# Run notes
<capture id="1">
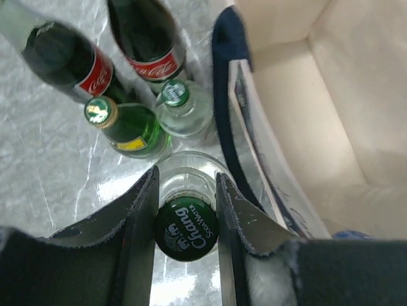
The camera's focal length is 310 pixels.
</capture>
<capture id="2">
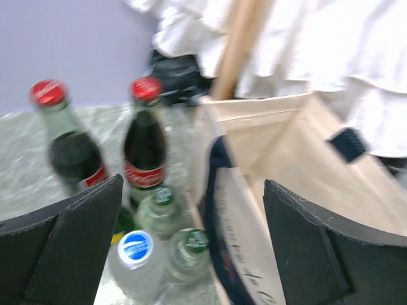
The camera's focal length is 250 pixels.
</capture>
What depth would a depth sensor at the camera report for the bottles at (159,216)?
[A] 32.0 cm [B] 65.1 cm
A
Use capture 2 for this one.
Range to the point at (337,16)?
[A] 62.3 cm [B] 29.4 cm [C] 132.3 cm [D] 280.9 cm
B
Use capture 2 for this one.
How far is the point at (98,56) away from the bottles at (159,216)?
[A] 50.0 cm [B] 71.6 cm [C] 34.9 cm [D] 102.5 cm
C
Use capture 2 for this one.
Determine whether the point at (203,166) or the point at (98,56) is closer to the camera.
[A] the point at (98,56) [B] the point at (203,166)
B
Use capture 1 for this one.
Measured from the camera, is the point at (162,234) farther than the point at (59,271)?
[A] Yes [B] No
A
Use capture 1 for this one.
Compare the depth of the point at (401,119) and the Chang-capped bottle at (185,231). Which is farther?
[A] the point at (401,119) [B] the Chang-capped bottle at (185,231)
A
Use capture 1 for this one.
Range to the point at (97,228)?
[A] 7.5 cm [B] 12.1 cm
A
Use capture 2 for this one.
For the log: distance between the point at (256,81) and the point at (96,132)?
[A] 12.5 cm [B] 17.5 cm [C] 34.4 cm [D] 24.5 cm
C
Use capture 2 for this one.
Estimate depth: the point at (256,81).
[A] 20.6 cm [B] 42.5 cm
B
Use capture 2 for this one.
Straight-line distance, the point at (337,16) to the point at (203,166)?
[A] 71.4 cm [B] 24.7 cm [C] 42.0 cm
B
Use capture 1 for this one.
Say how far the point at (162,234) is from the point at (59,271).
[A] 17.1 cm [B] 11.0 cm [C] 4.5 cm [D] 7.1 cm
C
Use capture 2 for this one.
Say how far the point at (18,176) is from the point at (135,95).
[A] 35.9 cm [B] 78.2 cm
A
